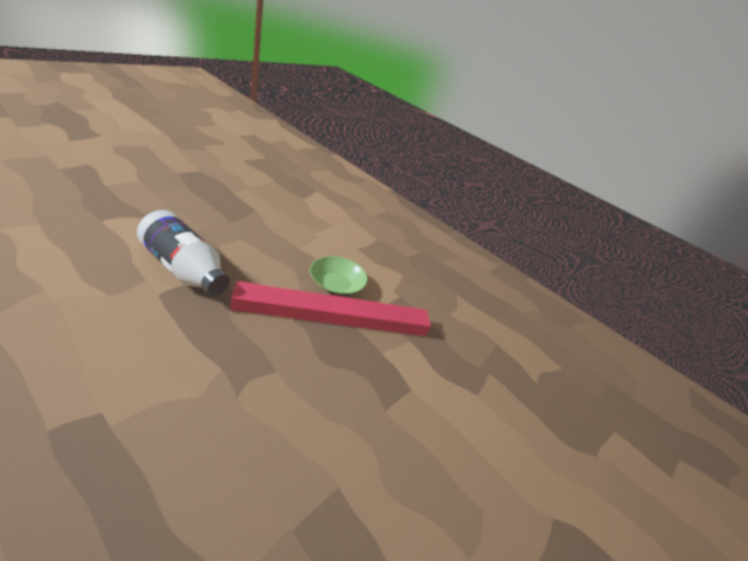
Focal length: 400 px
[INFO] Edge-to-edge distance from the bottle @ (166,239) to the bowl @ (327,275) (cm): 10.7 centimeters
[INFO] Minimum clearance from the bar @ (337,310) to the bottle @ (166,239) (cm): 0.7 centimeters
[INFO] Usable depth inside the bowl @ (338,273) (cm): 1.6 centimeters
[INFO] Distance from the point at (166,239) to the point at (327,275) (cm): 21.1 centimeters
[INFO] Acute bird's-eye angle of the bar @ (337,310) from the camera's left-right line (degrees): 4°
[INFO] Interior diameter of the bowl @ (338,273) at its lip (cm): 7.9 centimeters
